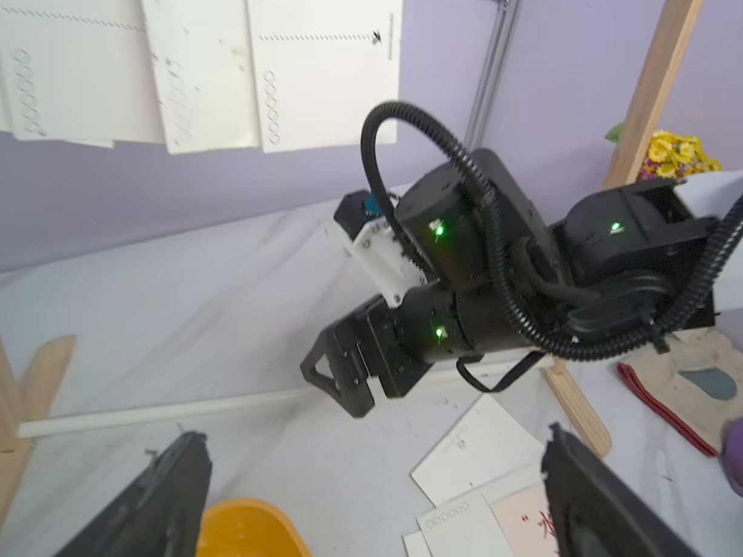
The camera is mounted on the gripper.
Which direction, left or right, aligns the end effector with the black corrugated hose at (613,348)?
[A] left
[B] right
B
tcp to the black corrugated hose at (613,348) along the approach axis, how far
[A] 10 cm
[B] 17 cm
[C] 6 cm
A
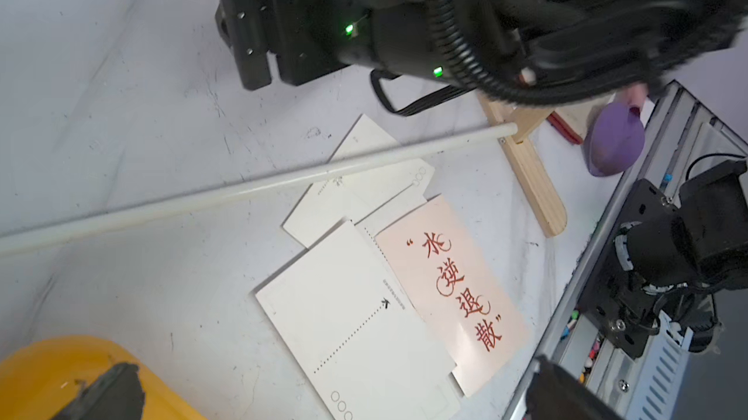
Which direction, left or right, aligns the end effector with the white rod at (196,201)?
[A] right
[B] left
B
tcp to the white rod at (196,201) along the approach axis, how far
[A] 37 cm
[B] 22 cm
B
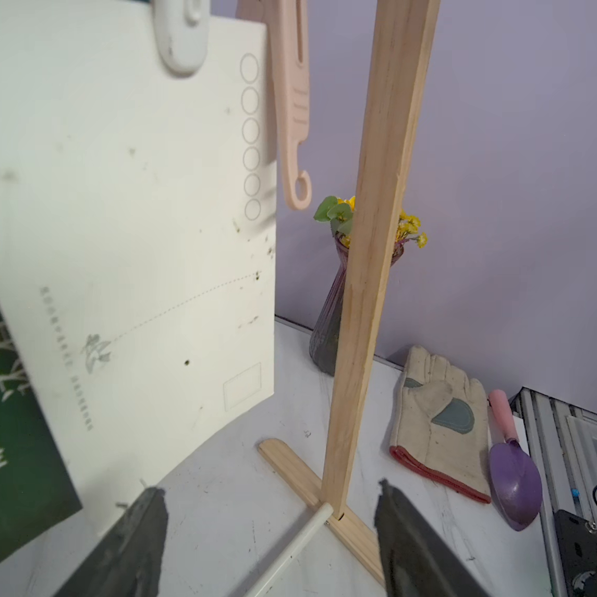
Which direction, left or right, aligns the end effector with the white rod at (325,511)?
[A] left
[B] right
B
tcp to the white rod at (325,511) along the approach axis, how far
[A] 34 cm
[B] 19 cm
B
